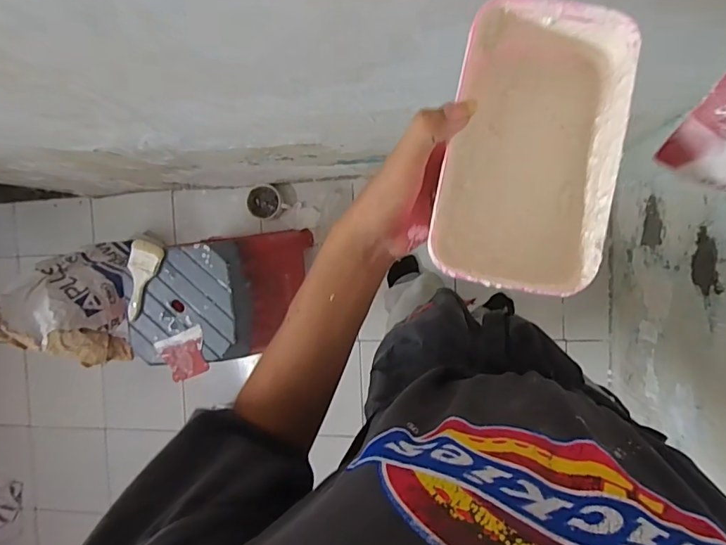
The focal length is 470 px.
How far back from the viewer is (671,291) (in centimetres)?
94.1

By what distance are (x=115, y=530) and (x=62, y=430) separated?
1.736 meters

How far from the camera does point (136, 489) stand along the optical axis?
0.314 metres

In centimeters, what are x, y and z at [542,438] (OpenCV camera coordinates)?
(11.1, 10.3, 28.9)

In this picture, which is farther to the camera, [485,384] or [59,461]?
[59,461]

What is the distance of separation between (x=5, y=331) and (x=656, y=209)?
5.015 feet

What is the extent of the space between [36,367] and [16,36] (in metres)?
1.556

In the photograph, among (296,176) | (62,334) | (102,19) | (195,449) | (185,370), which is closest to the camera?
(195,449)

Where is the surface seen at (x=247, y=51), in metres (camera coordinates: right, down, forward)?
(-0.134, -0.258, 0.559)

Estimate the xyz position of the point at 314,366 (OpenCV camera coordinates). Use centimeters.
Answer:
(-4.0, 7.7, 39.0)

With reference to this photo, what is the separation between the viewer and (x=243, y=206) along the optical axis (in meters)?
1.522

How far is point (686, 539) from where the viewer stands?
0.691 ft

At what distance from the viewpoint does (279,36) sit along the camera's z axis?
52.6 cm

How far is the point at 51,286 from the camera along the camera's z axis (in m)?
1.208

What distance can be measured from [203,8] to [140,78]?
216 millimetres

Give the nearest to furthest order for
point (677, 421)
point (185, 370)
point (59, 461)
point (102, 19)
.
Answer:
1. point (102, 19)
2. point (677, 421)
3. point (185, 370)
4. point (59, 461)

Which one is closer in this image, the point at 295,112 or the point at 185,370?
the point at 295,112

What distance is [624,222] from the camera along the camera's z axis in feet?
3.831

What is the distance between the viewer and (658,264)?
990 millimetres

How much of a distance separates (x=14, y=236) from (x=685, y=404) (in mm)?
2054

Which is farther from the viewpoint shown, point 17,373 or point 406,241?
point 17,373

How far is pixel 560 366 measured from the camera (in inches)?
18.19

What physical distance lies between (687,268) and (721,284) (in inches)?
4.92
